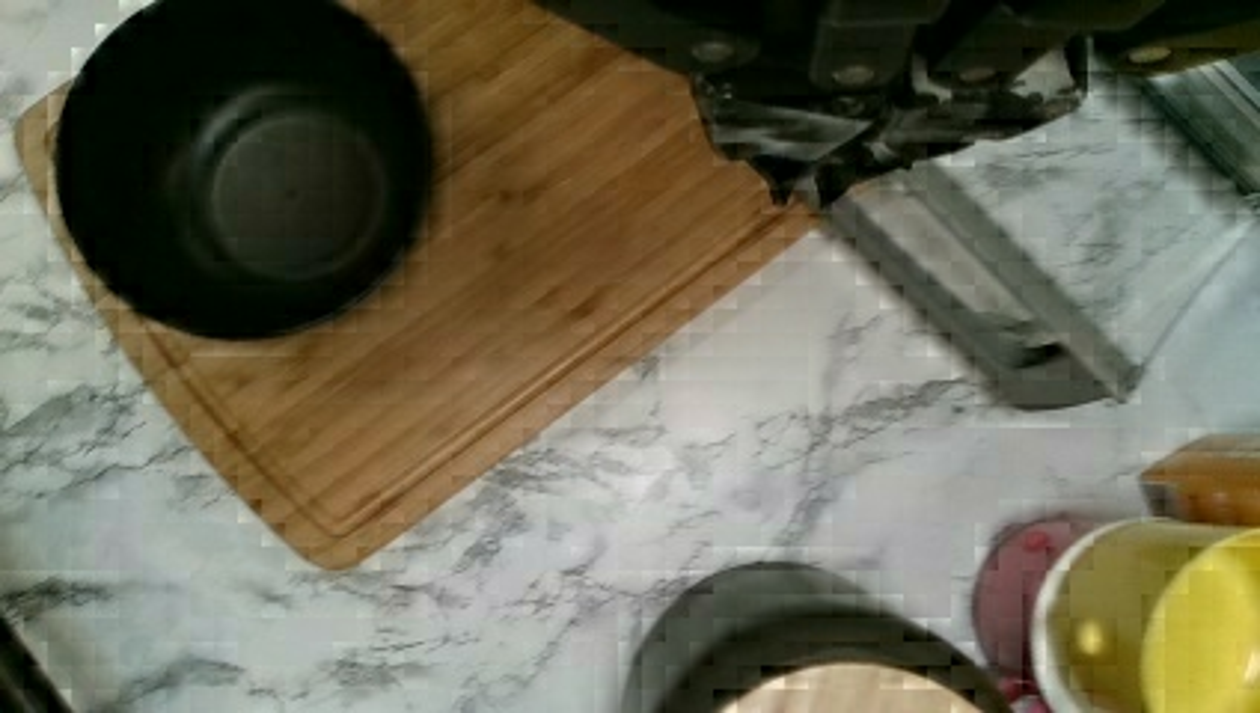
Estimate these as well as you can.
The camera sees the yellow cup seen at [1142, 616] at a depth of 343 mm.
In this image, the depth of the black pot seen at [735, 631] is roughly 368 mm.
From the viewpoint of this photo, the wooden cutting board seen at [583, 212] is 489 mm away.
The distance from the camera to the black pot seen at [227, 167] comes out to 476 mm.
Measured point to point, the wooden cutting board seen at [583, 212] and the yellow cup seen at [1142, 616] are 314 mm apart.
